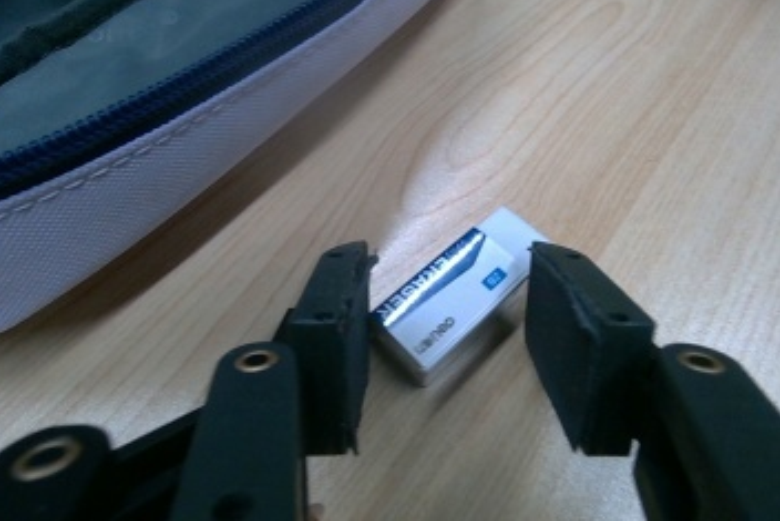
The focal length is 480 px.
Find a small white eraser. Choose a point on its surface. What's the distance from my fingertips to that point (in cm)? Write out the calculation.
Where the fingertips would meet: pixel (444, 287), depth: about 11.4 cm
Small white eraser: pixel (430, 315), depth: about 10.4 cm
Ahead = object depth - fingertip depth = 10.4 - 11.4 = -1.0 cm
Right of the fingertips: about -0.4 cm
Down from the fingertips: about 0.6 cm
Distance = sqrt(ahead^2 + right^2 + down^2) = sqrt((-1.0)^2 + (-0.4)^2 + 0.6^2) = 1.2 cm
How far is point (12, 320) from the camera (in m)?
0.086
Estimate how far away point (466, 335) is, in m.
0.103
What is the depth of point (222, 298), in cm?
11.6
